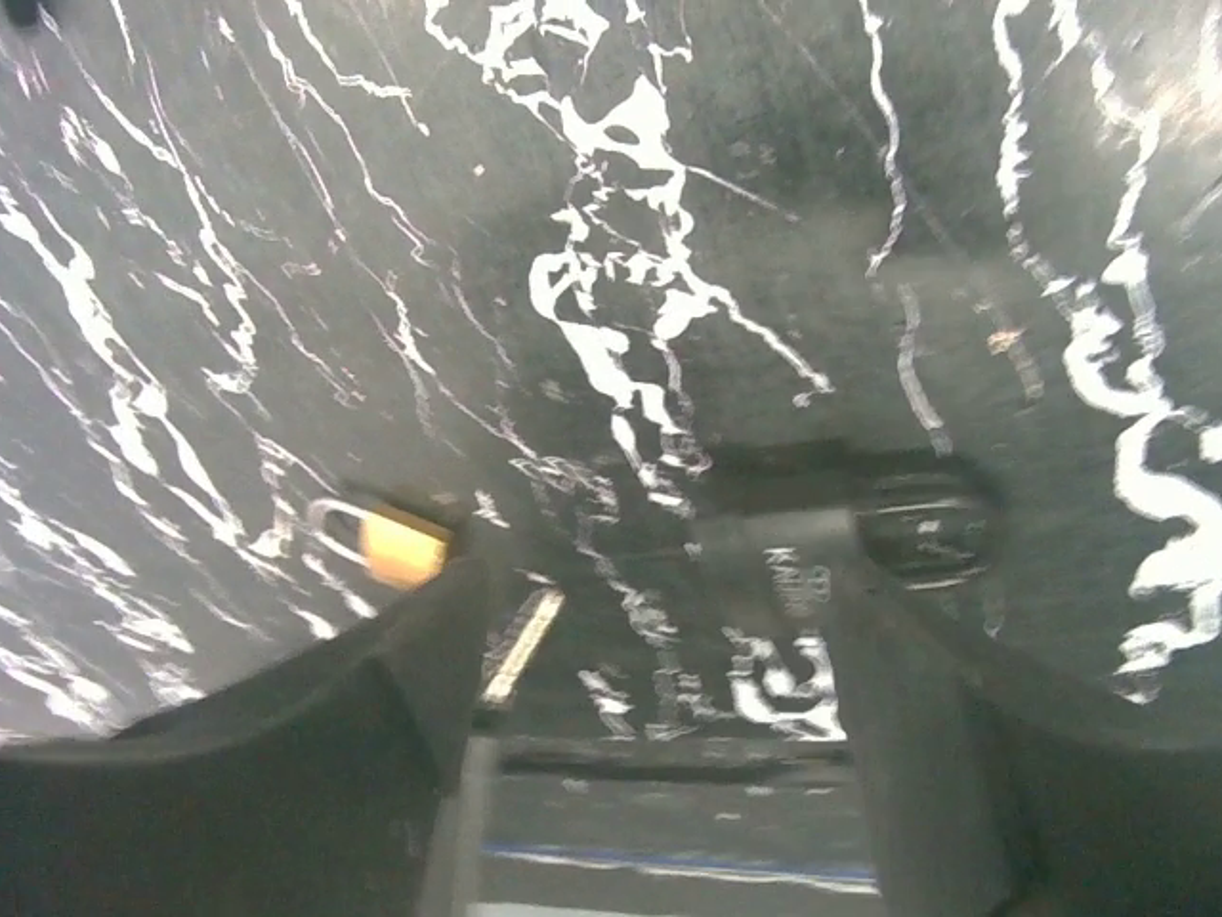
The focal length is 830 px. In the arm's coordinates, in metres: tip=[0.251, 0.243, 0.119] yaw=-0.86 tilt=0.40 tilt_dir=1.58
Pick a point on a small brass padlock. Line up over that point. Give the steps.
Small brass padlock: pixel (394, 545)
Spot straight below the gripper: (774, 330)
Offset right in the picture ≈ -0.134 m
Offset up in the picture ≈ -0.102 m
Picture right, in the arm's axes = (cos(yaw), sin(yaw)) = (cos(-0.86), sin(-0.86)) = (0.652, -0.758)
Picture up, in the arm's axes = (-sin(yaw), cos(yaw)) = (0.758, 0.652)
Move = offset right × picture right + offset up × picture up = -0.134 × (0.652, -0.758) + (-0.102) × (0.758, 0.652) = (-0.165, 0.035) m
New position = tip + move = (0.251, 0.243) + (-0.165, 0.035) = (0.086, 0.278) m
Distance to move = √((-0.165)² + 0.035²) = 0.169 m
Lined up before the move (within 0.02 m)? 0.169 ≥ 0.02, so no
